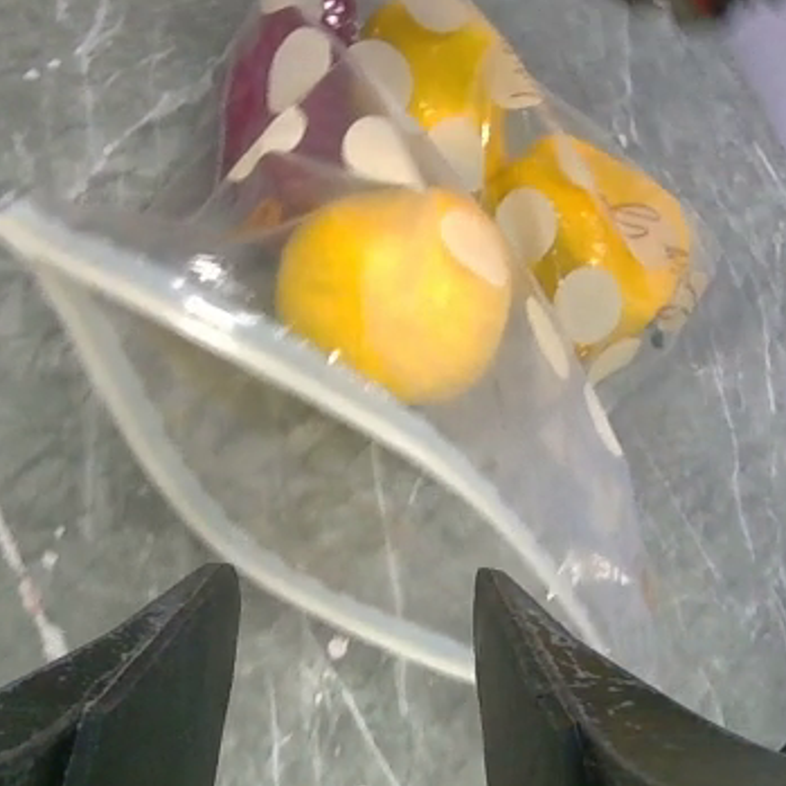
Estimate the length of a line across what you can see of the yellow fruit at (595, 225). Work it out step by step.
Actual span: about 8.1 cm
Opposite edges: (543, 141), (652, 317)
Apparent span = sqrt((652 - 543)^2 + (317 - 141)^2) = 207 px
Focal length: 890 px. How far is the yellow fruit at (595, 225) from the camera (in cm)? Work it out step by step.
Depth = focal length * actual span / apparent span = 890 * 8.1 / 207 = 34.8 cm
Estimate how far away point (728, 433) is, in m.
0.465
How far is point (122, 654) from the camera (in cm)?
10.3
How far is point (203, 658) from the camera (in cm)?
12.5
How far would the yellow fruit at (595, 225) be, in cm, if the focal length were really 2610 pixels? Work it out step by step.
Depth = focal length * actual span / apparent span = 2610 * 8.1 / 207 = 102.1 cm
